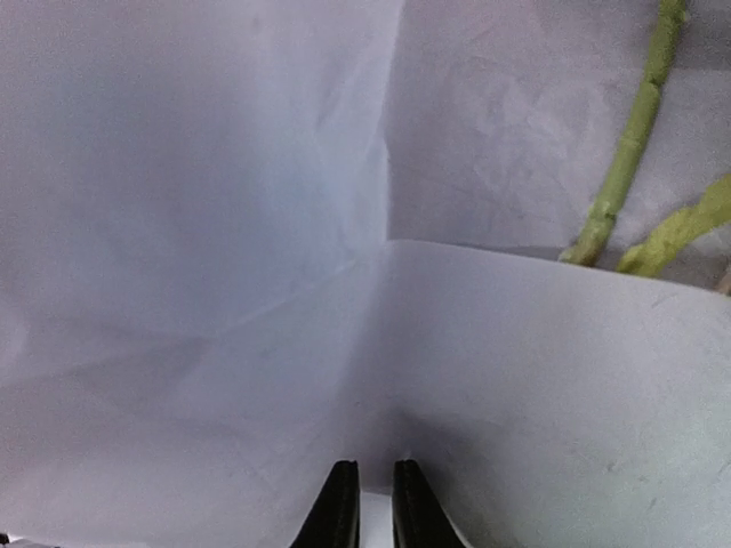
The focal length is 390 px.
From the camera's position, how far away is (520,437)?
8.1cm

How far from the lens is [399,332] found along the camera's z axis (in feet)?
0.32

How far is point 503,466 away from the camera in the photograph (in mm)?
82

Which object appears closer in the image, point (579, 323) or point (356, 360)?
point (579, 323)

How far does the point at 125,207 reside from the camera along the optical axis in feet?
0.36

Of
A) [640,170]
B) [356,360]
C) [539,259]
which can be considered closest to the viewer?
[640,170]

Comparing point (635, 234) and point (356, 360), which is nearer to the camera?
point (635, 234)

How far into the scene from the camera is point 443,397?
0.09 metres

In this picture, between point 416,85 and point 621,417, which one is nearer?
point 621,417

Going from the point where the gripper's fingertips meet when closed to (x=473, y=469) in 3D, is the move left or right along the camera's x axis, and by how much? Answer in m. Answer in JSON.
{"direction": "right", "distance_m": 0.024}

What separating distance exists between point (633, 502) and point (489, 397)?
0.04 metres

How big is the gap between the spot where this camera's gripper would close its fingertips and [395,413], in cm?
1.9

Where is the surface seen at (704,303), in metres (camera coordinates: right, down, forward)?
(0.068, 0.006, 0.059)

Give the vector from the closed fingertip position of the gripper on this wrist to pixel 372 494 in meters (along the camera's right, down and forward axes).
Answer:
(-0.001, 0.009, 0.005)

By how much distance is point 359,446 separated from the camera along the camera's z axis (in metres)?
0.10

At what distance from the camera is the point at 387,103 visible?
9.3 centimetres

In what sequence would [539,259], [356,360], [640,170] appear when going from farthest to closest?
1. [356,360]
2. [539,259]
3. [640,170]

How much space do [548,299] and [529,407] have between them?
0.03 m

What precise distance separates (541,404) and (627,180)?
52 millimetres

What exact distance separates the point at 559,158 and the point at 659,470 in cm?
7.2

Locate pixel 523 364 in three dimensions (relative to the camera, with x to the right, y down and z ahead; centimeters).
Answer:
(3.5, 2.1, 8.3)

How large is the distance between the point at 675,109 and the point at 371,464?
11.3 centimetres

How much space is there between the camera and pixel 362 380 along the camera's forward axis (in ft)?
0.34

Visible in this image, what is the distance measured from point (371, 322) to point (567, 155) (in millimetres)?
63

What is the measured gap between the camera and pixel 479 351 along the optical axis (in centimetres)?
8.8

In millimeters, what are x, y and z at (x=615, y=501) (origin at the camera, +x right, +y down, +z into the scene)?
(56, 52, 65)
